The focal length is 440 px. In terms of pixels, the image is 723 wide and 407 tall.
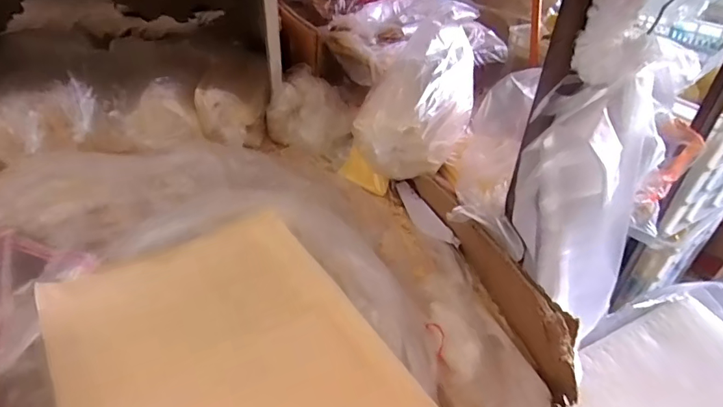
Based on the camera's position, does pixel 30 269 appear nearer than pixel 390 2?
Yes

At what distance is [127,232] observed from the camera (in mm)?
708

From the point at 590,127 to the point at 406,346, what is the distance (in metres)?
0.338

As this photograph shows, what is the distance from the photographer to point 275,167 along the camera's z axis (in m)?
0.879

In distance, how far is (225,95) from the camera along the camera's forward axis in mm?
912

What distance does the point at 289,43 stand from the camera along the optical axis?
1.101m

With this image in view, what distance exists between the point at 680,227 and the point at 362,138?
0.858 metres

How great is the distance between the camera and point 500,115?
0.765 metres

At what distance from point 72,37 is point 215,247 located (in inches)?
29.13

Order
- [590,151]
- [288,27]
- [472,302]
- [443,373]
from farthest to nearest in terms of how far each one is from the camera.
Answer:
[288,27], [472,302], [443,373], [590,151]

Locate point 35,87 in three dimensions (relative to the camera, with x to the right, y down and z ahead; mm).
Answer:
(-588, -209, 809)

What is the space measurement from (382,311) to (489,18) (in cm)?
133.9

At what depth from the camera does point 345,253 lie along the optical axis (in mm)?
644

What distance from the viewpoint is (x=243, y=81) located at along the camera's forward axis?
99.4cm

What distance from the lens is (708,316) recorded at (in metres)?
0.885

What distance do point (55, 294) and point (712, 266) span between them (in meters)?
1.537

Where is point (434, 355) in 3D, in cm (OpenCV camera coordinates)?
(9.7, 19.9, 58.3)

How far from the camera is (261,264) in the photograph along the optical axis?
2.161 feet

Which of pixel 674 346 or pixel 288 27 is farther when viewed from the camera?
pixel 288 27

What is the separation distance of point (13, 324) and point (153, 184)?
0.300 meters

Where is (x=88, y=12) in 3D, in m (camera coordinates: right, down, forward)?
(-1.017, -0.712, 1.666)

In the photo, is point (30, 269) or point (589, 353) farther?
point (589, 353)

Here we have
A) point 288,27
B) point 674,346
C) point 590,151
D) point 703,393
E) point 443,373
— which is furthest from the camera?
point 288,27
